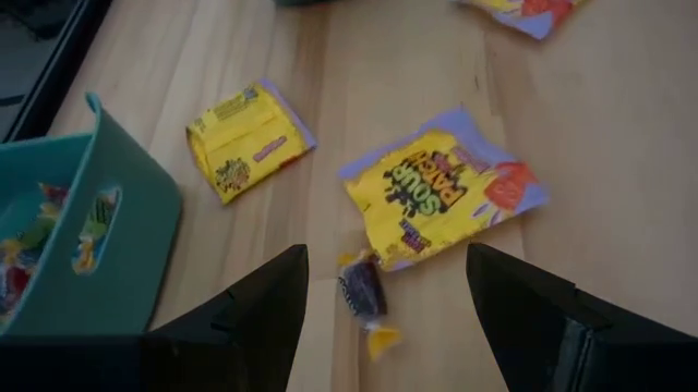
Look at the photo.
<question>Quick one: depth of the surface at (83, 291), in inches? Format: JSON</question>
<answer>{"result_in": 6.3}</answer>
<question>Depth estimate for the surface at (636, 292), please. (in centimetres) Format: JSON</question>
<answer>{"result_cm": 14.7}</answer>
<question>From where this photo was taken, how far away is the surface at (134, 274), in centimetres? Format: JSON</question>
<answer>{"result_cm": 18.9}</answer>
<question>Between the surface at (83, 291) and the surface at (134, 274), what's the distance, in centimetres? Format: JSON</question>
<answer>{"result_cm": 3.0}</answer>
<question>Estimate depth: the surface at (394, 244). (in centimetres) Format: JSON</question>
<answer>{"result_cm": 17.1}</answer>
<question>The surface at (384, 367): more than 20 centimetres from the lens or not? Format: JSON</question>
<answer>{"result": false}</answer>
